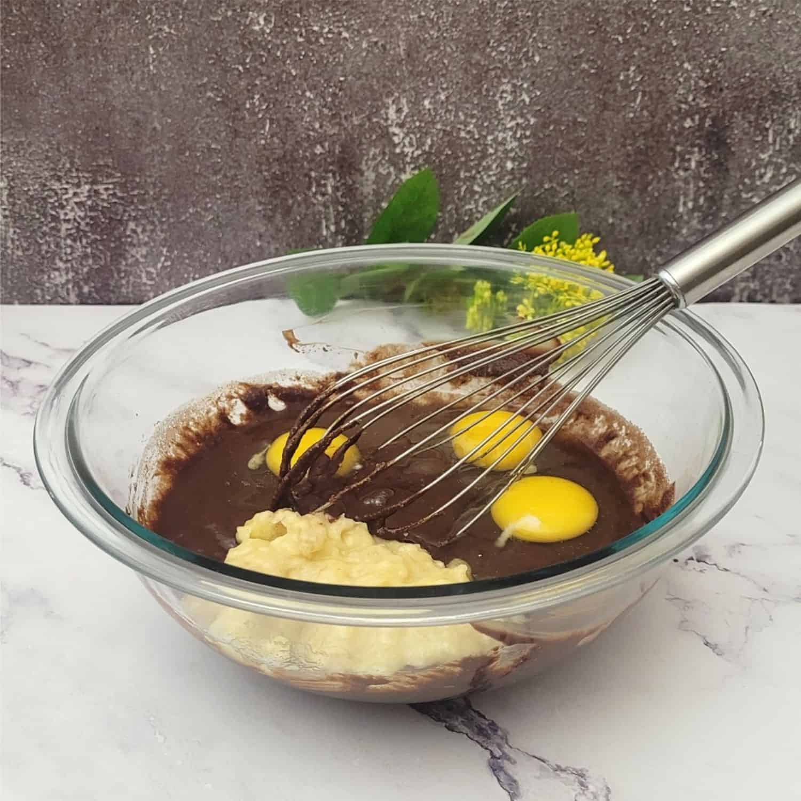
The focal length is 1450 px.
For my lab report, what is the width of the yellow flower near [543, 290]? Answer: 2.7 inches.
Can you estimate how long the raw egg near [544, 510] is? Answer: 1.6 inches.
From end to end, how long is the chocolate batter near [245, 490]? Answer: 7.5 inches.
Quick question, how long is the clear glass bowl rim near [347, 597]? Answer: 8.9 inches.
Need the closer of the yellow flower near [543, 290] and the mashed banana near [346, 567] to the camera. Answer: The mashed banana.
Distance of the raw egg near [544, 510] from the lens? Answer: 21.6 inches.
